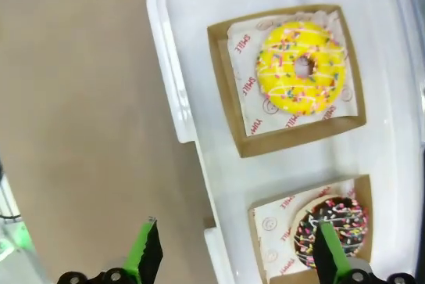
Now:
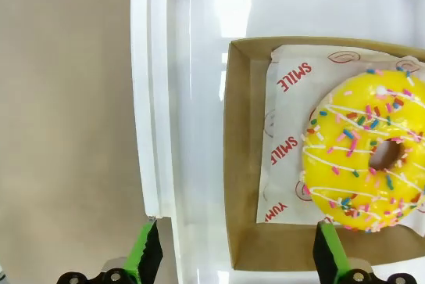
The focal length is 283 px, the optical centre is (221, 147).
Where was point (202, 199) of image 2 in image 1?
[210, 129]
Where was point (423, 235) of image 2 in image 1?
[356, 114]
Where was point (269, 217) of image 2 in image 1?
[253, 131]
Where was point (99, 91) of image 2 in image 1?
[132, 81]
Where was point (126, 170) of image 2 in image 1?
[157, 127]
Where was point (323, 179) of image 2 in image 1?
[272, 84]
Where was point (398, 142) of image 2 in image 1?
[307, 56]
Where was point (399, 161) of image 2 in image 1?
[314, 68]
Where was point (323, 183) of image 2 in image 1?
[273, 86]
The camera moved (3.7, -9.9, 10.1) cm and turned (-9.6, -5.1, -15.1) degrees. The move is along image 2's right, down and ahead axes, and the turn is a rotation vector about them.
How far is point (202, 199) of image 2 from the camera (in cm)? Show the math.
Match in image 1: (210, 129)
Lens distortion: small
With the camera's turn undone = (210, 129) rotated by (9.6, 5.1, 15.1) degrees = (247, 82)
Disparity in y = 82 - 199 = -117 px
Pixels from centre = 82 - 147 = -65 px
Depth = (focal length * move down - pixels from centre * move ahead) / disparity = (283 * (-9.9) - (-65) * 10.1) / (-117) = (-2801.7 - (-656.5)) / (-117) = -2145.2 / (-117) = 18.3 cm
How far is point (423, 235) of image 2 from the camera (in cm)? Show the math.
Match in image 1: (356, 114)
Lens distortion: too large to triangulate
Depth by eye ~ 15.8 cm
